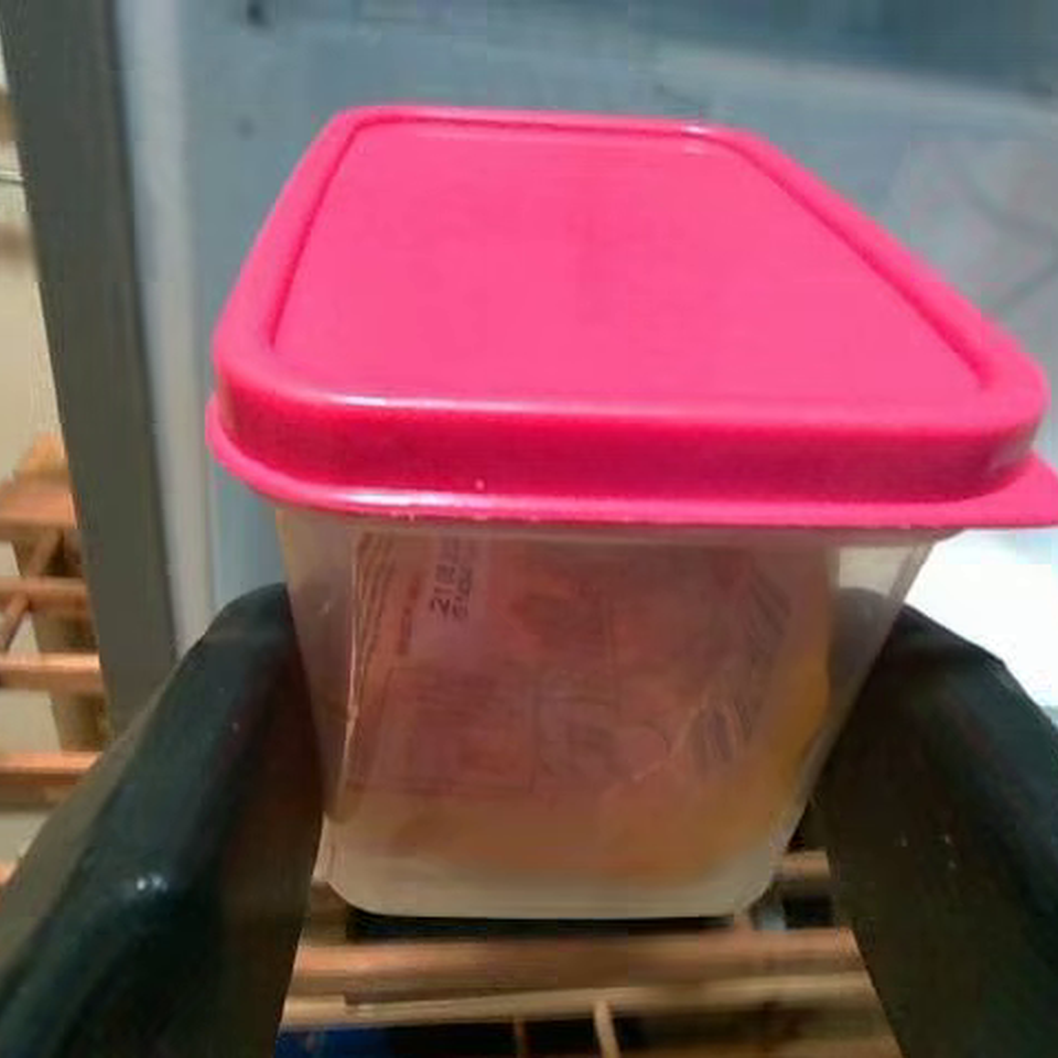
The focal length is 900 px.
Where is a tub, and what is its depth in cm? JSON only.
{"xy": [598, 530], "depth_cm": 6.2}
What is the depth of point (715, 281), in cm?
8.6
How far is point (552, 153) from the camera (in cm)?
11.7
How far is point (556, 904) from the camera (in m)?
0.104
